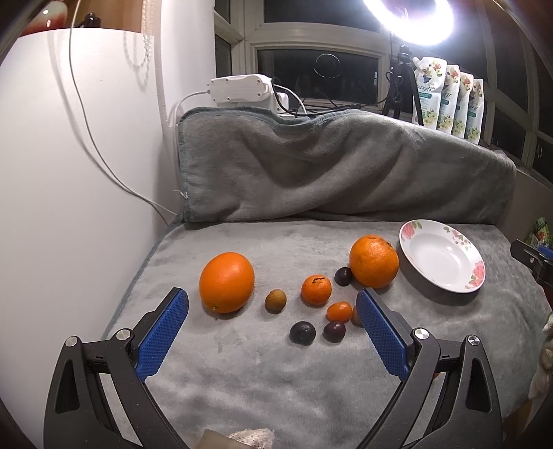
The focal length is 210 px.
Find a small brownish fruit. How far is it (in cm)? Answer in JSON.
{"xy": [275, 300], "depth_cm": 23.2}
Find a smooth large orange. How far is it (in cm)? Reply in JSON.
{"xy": [226, 282], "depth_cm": 21.7}
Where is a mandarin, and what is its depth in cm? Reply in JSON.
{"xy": [315, 289], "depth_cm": 23.3}
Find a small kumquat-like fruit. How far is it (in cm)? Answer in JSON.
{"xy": [339, 309], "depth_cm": 21.6}
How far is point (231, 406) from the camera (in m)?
0.142
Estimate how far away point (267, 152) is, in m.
0.339
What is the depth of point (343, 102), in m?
0.954
